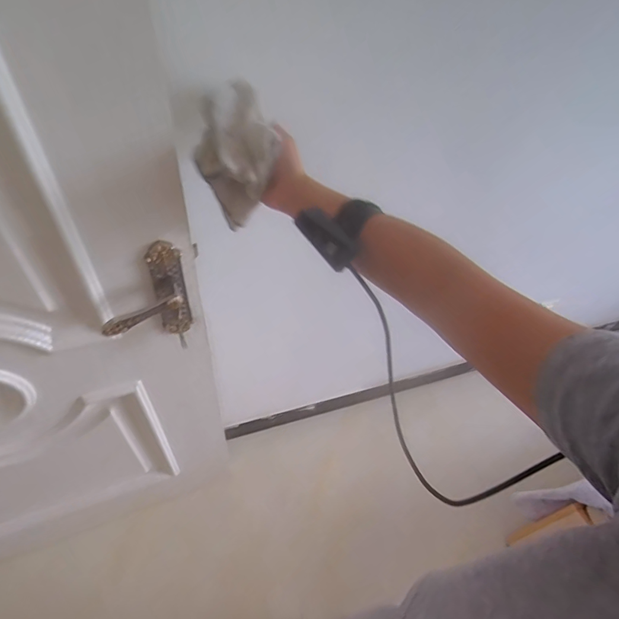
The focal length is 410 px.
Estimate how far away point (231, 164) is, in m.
0.490
